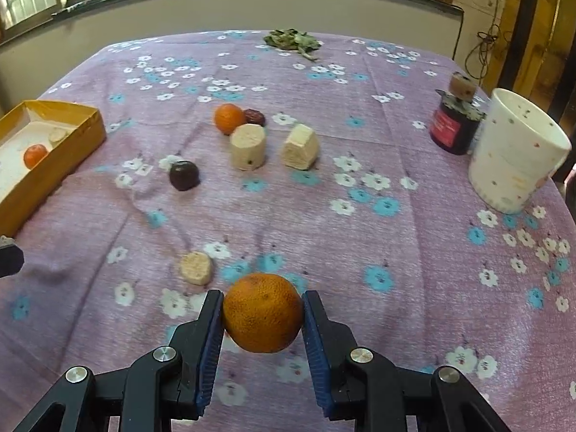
Width across the round orange tangerine at (263,313), please. Answer: The estimated width of the round orange tangerine at (263,313) is 30 millimetres.
